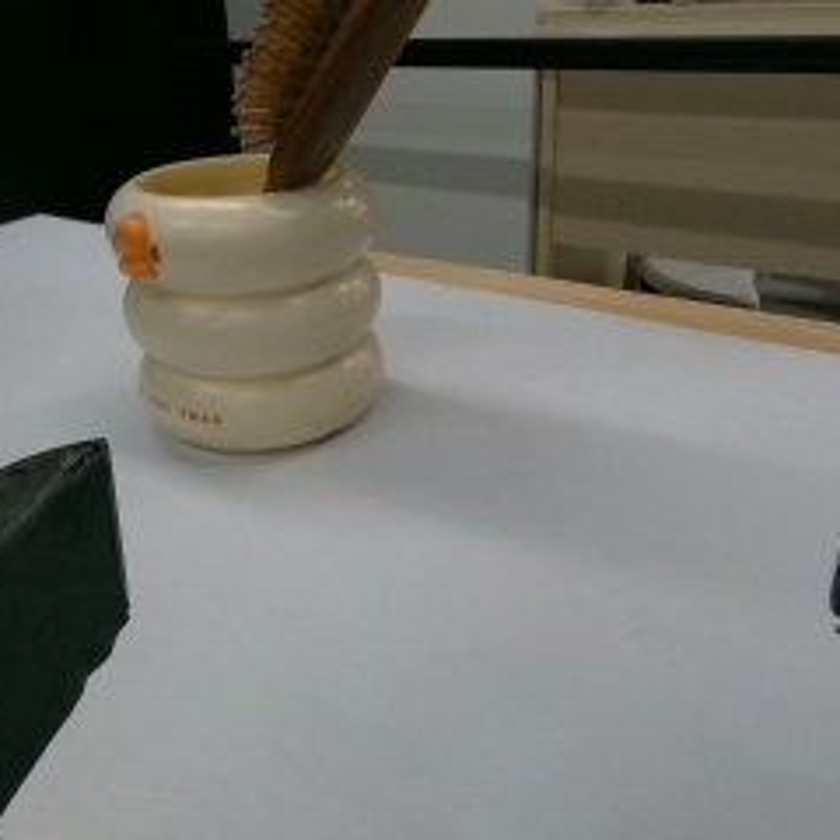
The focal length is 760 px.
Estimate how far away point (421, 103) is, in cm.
149.2
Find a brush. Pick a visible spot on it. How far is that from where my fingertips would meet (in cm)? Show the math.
Where the fingertips would meet: at (467, 463), depth: about 11.2 cm
Brush: at (330, 43), depth: about 23.3 cm
Forward = object depth - fingertip depth = 23.3 - 11.2 = 12.1 cm
Right of the fingertips: about -3.2 cm
Down from the fingertips: about -12.2 cm
Total distance = sqrt(forward^2 + right^2 + down^2) = sqrt(12.1^2 + (-3.2)^2 + (-12.2)^2) = 17.5 cm
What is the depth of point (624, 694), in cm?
19.2
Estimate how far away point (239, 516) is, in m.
0.26
